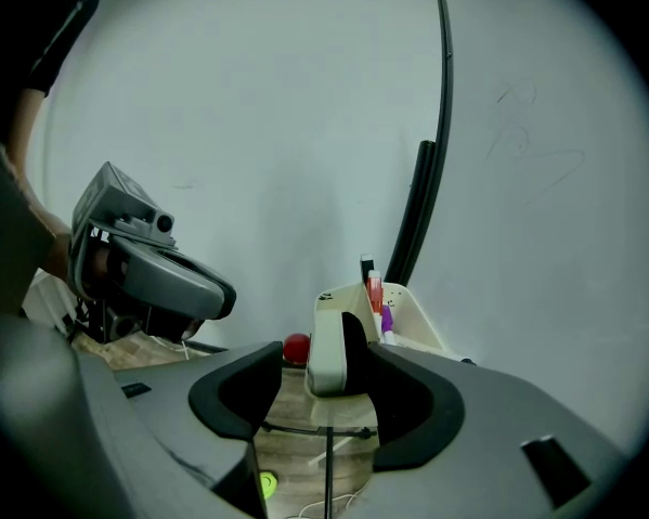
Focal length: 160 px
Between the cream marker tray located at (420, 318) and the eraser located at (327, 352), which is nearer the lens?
eraser
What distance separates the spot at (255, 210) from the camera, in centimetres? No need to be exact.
58
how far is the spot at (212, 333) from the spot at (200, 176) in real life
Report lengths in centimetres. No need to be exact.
86
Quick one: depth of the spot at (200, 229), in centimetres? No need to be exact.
60
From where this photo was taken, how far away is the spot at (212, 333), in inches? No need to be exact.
33
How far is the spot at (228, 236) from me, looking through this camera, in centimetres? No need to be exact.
61
